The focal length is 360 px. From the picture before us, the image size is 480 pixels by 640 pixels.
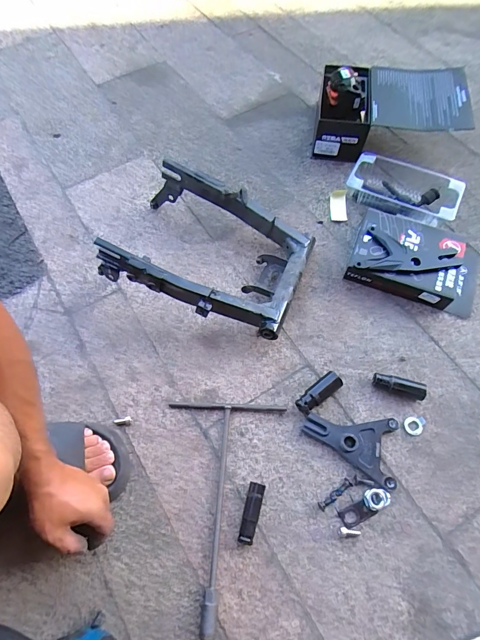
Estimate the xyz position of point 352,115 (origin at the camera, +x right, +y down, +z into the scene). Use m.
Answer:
(0.220, -0.399, 0.711)

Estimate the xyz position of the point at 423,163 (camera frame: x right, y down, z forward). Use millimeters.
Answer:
(383, -327, 759)

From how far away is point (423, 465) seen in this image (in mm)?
512

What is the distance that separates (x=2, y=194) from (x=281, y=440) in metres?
0.73

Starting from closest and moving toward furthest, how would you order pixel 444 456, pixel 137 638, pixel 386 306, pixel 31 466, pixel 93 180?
pixel 31 466 < pixel 137 638 < pixel 444 456 < pixel 386 306 < pixel 93 180

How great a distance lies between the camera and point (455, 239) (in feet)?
2.07

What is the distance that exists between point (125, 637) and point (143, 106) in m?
0.97

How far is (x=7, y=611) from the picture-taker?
0.44 meters

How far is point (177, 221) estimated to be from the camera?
708mm

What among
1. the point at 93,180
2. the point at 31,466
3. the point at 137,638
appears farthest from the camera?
the point at 93,180

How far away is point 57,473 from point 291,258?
0.47m

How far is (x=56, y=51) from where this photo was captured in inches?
35.82

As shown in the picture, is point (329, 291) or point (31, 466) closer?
point (31, 466)

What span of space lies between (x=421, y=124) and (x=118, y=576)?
35.60 inches

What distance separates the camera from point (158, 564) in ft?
1.52

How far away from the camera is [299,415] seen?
54.5 cm

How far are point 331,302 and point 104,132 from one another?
629 millimetres

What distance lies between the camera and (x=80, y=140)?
778 mm

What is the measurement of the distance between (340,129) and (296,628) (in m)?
0.82

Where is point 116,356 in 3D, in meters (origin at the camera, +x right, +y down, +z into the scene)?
(-0.202, 0.061, 0.586)

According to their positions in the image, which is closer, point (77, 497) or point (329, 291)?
point (77, 497)

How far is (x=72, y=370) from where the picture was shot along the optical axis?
1.889 ft

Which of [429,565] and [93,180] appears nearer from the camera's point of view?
[429,565]
